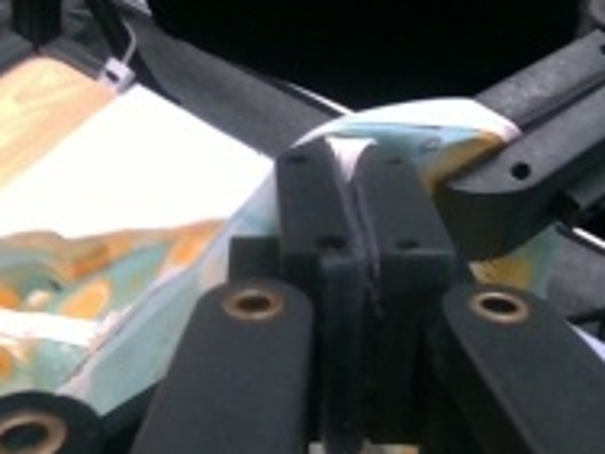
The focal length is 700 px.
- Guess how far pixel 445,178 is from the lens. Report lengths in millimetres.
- 132 mm
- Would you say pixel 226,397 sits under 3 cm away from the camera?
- no
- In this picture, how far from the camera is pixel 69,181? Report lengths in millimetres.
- 516 mm
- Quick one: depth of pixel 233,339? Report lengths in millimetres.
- 73 mm
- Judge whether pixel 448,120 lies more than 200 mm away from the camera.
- no
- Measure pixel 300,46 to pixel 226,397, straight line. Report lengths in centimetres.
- 139.7 cm
